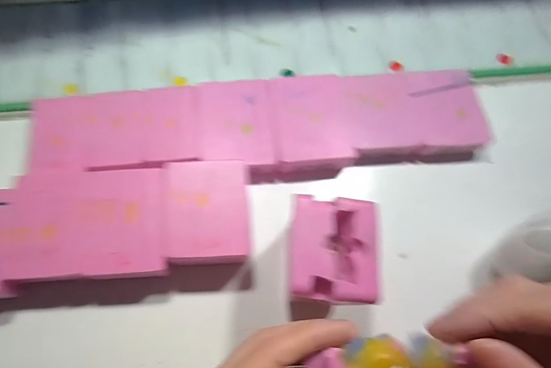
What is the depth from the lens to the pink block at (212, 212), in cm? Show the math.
Edge pixels: (207, 161), (207, 263)
Real size parallel to the image plane ~ 6.9 cm
Size in pixels = 263 - 161 = 102 px
Focal length ~ 320 px
Depth = focal length * real size / size in pixels = 320 * 6.9 / 102 = 21.6 cm
